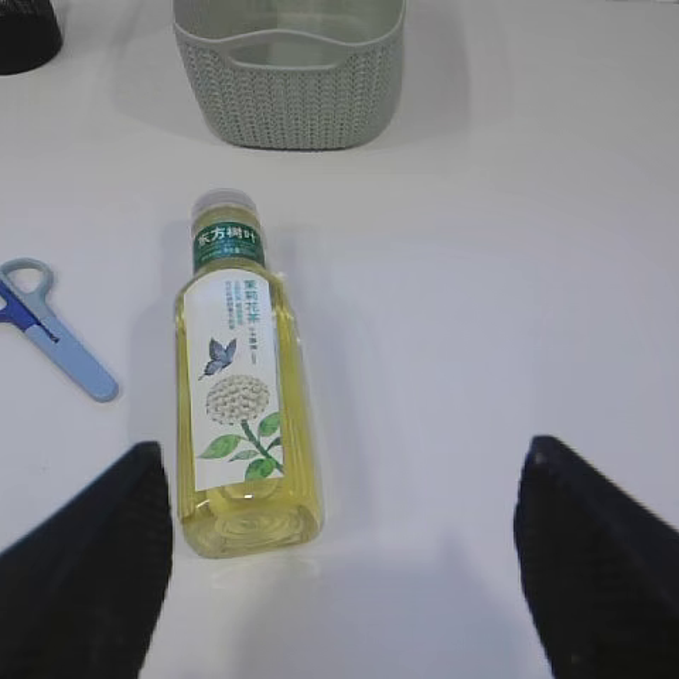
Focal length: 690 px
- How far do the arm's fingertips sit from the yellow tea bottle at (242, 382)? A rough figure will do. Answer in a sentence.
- From the end effector fingertips to the yellow tea bottle at (242, 382) it is 8 inches.
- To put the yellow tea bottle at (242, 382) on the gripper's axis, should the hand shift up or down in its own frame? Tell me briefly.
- You'd move down.
